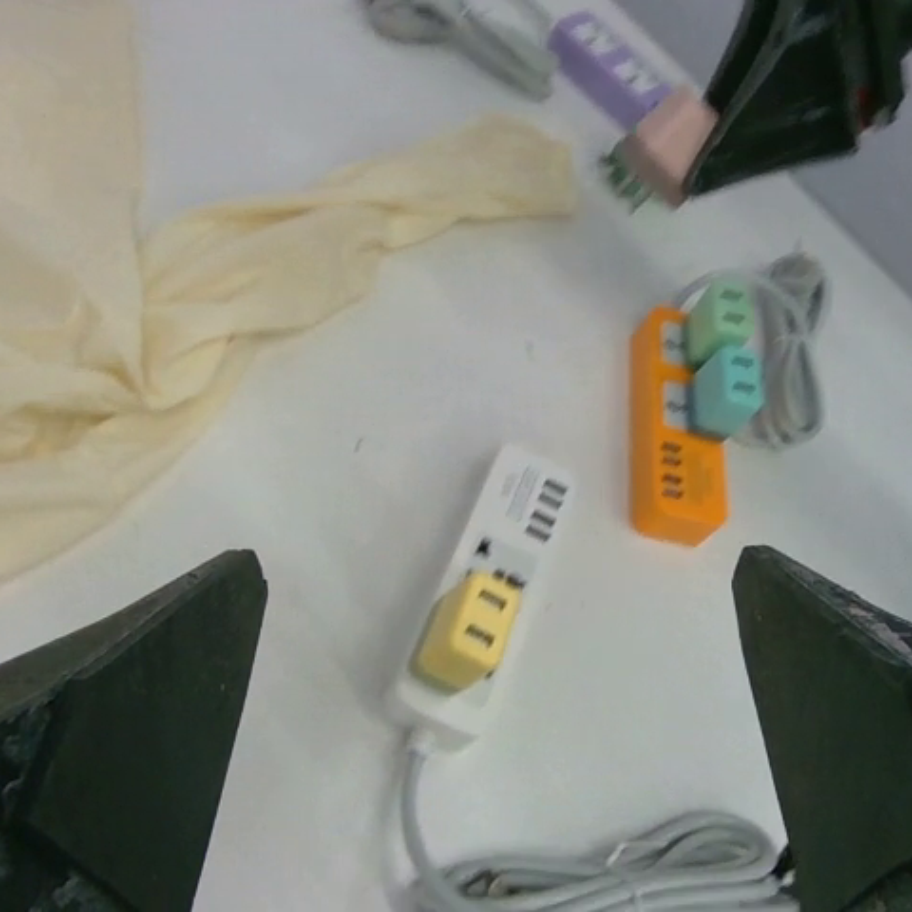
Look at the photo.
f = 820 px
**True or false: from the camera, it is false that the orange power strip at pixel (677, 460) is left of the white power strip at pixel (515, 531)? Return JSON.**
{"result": "true"}

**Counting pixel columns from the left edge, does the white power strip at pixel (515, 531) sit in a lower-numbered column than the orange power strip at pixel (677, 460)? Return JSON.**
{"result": "yes"}

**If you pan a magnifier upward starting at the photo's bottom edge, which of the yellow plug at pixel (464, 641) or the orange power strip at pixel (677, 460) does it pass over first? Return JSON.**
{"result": "the yellow plug"}

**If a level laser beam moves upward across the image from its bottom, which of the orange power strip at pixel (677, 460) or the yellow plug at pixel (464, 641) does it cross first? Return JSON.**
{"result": "the yellow plug"}

